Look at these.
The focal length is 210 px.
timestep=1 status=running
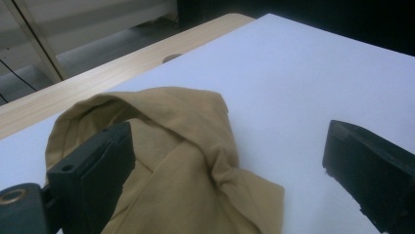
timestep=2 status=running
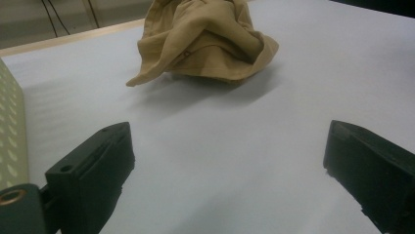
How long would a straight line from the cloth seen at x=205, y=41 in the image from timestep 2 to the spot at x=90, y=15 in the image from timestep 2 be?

53 in

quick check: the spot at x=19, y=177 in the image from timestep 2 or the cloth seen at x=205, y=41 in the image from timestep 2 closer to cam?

the spot at x=19, y=177 in the image from timestep 2

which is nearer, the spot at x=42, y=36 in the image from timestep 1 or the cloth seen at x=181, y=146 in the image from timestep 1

the cloth seen at x=181, y=146 in the image from timestep 1

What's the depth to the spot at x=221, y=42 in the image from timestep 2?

8 in

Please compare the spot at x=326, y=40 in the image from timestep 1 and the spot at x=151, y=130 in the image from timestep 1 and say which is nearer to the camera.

the spot at x=151, y=130 in the image from timestep 1

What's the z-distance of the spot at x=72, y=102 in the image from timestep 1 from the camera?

12 in

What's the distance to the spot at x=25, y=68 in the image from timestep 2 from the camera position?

11 in

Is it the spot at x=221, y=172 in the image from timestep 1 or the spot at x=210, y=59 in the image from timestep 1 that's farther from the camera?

the spot at x=210, y=59 in the image from timestep 1

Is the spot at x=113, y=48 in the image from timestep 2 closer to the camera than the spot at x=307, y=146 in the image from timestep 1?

no

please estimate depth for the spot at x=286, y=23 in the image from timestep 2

16 in

